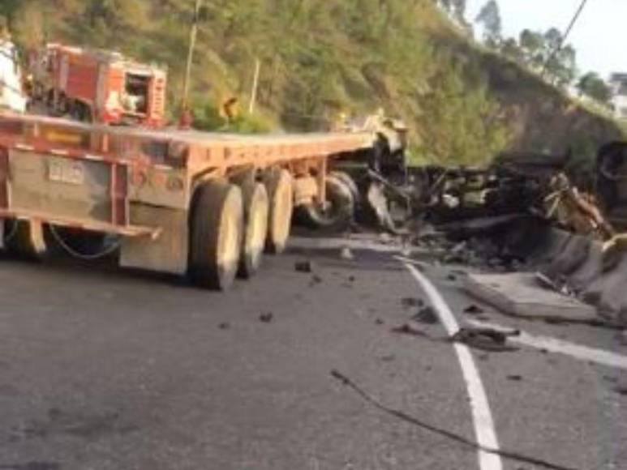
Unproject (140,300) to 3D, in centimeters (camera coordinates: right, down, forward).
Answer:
(-148, 56, 1173)

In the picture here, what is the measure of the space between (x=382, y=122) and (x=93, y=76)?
5829 millimetres

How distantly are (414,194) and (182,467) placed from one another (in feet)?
63.8

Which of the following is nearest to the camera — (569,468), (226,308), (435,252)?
(569,468)

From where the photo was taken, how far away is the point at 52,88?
84.4 feet

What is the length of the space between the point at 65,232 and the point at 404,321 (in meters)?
4.04

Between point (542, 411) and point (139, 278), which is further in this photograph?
point (139, 278)

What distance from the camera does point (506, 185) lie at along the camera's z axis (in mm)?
22516

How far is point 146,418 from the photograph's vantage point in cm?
742

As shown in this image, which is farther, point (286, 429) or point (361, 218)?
point (361, 218)

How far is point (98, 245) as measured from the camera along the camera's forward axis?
14.4 m

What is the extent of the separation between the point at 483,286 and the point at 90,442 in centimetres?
798

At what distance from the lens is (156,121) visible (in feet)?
88.7

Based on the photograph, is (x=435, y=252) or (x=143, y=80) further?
(x=143, y=80)

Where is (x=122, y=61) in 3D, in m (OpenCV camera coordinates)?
(-3.76, -3.40, 26.94)

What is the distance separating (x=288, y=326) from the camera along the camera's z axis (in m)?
11.1

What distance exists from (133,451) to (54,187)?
19.7 ft

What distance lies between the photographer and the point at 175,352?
372 inches

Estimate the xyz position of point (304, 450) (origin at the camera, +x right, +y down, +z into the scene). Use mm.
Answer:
(-46, 1108, 7062)

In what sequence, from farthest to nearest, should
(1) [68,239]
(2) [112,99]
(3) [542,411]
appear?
(2) [112,99], (1) [68,239], (3) [542,411]

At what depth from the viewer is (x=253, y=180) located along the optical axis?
14.5 meters

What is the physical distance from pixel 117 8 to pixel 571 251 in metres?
62.1

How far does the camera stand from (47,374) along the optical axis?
8.30 m
